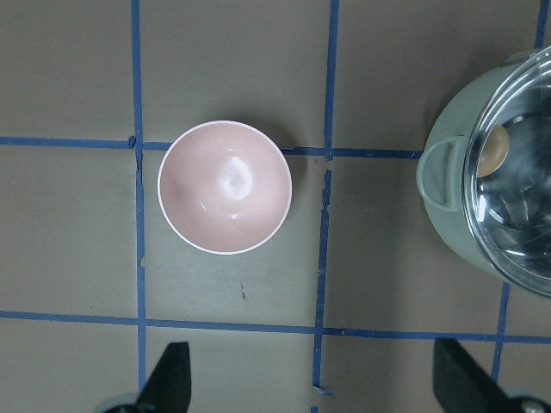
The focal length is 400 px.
Q1. depth from camera for the brown egg located at (496, 145)
A rough figure will do.
A1. roughly 0.42 m

Q2. The pink bowl located at (225, 188) width? A rough figure will do.
A2. roughly 0.15 m

Q3. How far is the pink bowl located at (225, 188) from me, looking through this camera? A rough figure will do.
A3. roughly 0.50 m

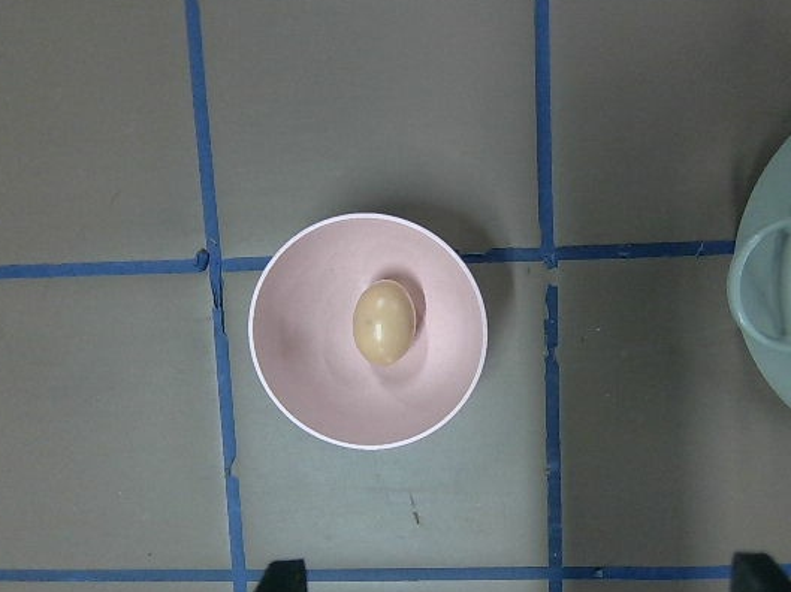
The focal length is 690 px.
Q4. depth from camera for the pink bowl located at (355, 402)
A rough figure will do.
A4. roughly 0.47 m

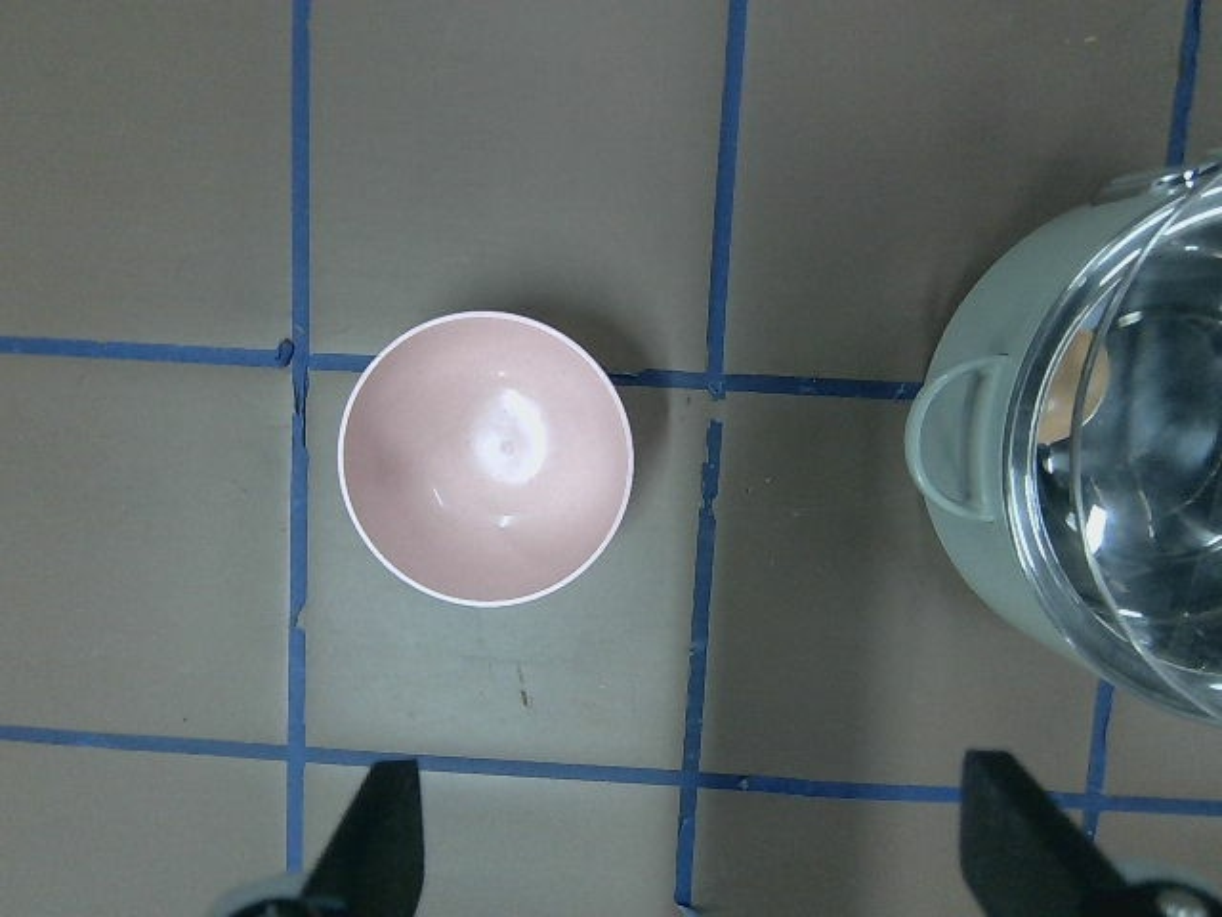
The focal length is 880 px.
Q5. depth from camera for the pink bowl located at (485, 438)
A rough figure will do.
A5. roughly 0.51 m

